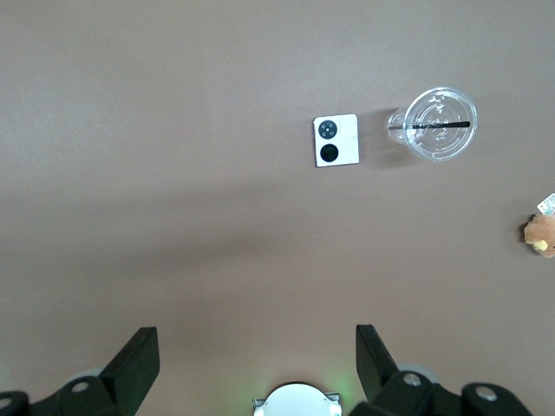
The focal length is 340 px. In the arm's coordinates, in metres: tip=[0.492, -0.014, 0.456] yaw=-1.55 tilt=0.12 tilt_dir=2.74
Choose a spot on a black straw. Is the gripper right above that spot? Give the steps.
Black straw: pixel (460, 125)
Where the gripper would land: (283, 186)
Error right in the picture ≈ 0.231 m
Error up in the picture ≈ 0.102 m
Picture right, in the arm's axes = (cos(yaw), sin(yaw)) = (cos(-1.55), sin(-1.55)) = (0.021, -1.000)
Picture up, in the arm's axes = (-sin(yaw), cos(yaw)) = (1.000, 0.021)
Move = error right · picture right + error up · picture up = 0.231 · (0.021, -1.000) + 0.102 · (1.000, 0.021) = (0.107, -0.229) m
New position = tip + move = (0.492, -0.014) + (0.107, -0.229) = (0.599, -0.243) m
Length of the move = √(0.107² + (-0.229)²) = 0.253 m
Lined up (within 0.02 m)? 0.253 ≥ 0.02, so no
